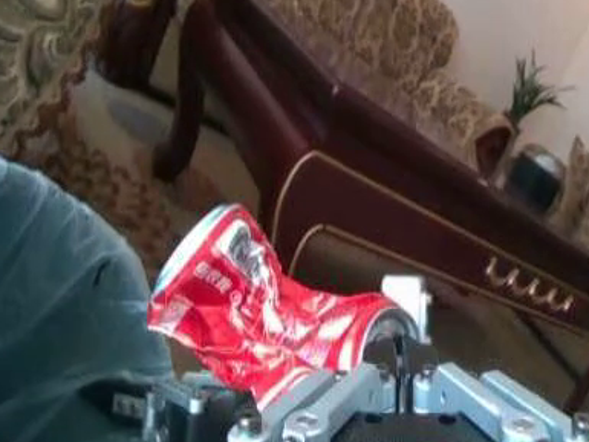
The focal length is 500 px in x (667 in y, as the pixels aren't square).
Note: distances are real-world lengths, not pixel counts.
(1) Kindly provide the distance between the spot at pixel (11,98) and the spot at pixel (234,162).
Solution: about 1.52 m
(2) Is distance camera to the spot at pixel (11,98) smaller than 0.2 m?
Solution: nope
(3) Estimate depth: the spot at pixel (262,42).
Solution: about 1.06 m
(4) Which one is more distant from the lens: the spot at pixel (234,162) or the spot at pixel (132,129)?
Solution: the spot at pixel (234,162)
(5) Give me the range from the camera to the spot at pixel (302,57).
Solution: about 0.87 m
